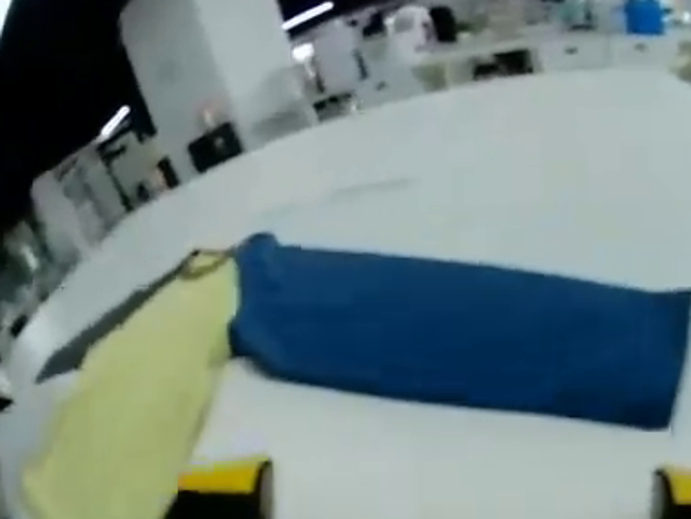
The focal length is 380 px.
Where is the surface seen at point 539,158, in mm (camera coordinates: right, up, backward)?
(199, 112, -355)

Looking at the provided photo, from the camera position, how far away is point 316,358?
0.777ft

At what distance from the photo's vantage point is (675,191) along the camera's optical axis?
0.22 m

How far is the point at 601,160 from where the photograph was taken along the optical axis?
0.996 ft

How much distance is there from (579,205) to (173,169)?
3.73 m

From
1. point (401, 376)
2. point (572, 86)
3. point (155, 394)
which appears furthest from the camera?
point (572, 86)

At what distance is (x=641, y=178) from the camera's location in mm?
250

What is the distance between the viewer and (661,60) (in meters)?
1.37

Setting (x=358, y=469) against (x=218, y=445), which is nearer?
(x=358, y=469)

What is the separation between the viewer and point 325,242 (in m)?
0.38

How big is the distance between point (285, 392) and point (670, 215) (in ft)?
0.97

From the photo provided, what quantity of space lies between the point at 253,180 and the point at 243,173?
162 mm

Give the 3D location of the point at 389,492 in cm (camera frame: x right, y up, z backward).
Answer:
(1.3, -10.1, -14.3)

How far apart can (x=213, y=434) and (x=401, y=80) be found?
2.40 metres

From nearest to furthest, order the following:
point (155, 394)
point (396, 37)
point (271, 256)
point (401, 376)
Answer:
point (401, 376) → point (155, 394) → point (271, 256) → point (396, 37)

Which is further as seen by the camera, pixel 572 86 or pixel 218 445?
pixel 572 86

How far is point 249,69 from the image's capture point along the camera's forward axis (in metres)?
2.85

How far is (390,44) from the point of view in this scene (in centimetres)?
215.7

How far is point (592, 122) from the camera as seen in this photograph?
0.40m

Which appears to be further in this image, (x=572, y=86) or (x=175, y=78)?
(x=175, y=78)

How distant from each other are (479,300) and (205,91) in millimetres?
3137

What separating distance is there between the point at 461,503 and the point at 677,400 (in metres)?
0.10

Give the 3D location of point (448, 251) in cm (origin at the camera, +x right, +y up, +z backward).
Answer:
(7.7, 0.6, -27.7)
